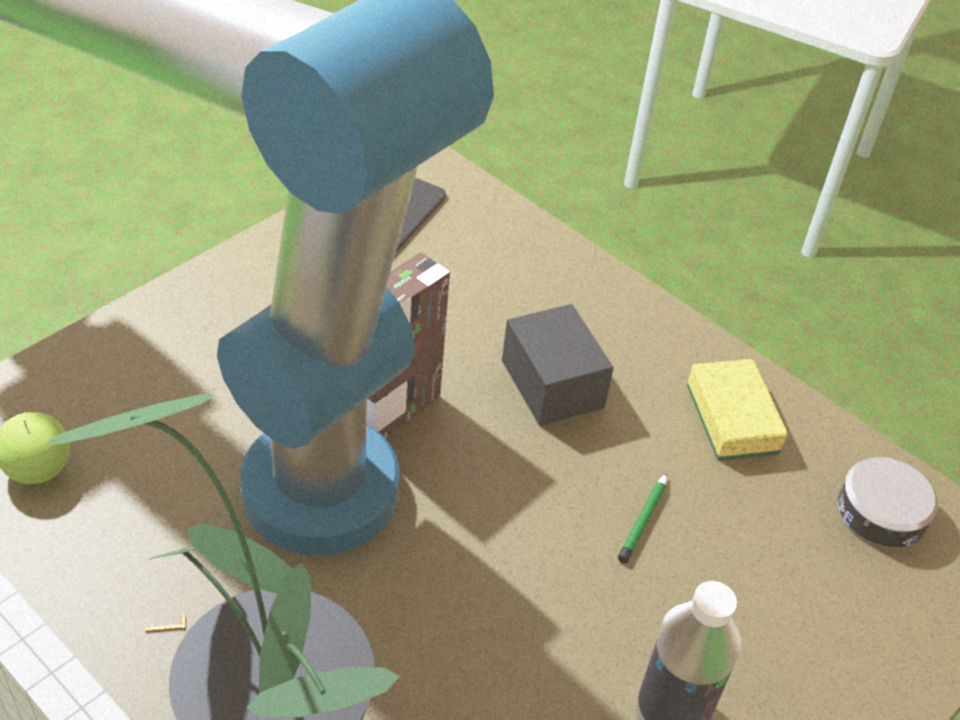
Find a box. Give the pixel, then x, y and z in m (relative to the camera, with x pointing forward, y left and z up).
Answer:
[556,364], at (1.196, -0.073, -0.004)

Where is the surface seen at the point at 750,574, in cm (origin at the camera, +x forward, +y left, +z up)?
(111.9, -24.2, -19.2)

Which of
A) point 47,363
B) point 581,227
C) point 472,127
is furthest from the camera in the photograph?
point 581,227

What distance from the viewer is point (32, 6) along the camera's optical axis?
3.025 ft

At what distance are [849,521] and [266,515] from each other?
1.743 feet

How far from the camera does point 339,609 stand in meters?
0.915

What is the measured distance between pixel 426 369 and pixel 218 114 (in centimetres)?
159.1

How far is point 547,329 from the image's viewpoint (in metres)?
1.228

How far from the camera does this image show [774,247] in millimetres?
2442

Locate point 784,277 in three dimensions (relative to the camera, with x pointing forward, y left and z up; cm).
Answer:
(238.3, -58.0, 15.7)

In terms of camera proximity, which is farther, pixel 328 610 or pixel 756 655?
pixel 756 655

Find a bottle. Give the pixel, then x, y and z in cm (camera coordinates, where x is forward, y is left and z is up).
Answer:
[691,658], at (91.2, -15.4, -21.8)

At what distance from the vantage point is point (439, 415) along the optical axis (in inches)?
48.06

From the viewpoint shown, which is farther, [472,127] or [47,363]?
[47,363]

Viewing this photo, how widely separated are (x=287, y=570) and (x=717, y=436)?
534 mm

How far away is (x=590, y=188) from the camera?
2.526 metres

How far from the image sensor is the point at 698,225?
8.107ft

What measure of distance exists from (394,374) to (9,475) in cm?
36.4

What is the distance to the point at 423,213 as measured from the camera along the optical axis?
4.646 feet
